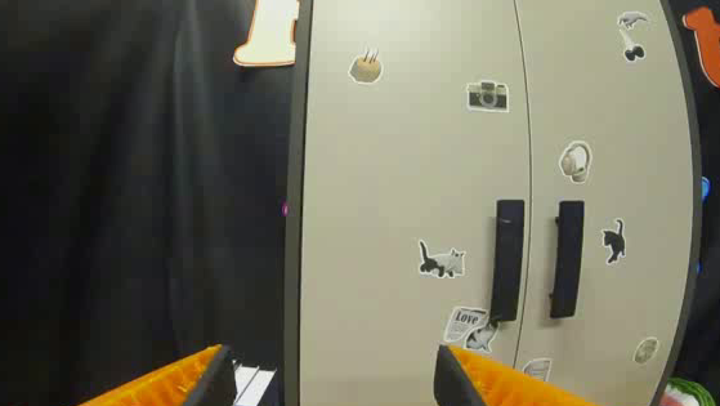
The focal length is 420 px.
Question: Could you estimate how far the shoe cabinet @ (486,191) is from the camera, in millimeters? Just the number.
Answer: 427

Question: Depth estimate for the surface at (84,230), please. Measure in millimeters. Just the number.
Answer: 604

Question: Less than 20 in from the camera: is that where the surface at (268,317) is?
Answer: No

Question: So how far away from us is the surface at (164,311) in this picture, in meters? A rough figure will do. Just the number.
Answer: 0.86

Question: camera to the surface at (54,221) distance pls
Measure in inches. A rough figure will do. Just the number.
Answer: 20

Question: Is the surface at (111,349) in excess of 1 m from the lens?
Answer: No

